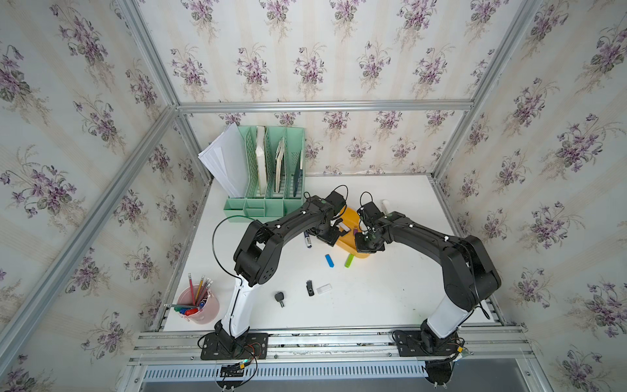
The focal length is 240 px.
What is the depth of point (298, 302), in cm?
83.7
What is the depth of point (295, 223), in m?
0.61
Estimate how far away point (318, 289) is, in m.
0.86
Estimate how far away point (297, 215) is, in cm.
62.3
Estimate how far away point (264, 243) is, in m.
0.59
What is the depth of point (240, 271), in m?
0.57
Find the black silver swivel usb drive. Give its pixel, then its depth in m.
(309, 284), 0.873 m
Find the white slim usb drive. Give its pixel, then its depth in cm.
(343, 283), 88.2 cm
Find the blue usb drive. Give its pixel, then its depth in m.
(328, 256), 0.945 m
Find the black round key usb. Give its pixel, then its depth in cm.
(279, 297), 81.5 cm
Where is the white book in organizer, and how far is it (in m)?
(262, 186), 1.075 m
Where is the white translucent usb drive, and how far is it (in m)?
(325, 287), 0.867 m
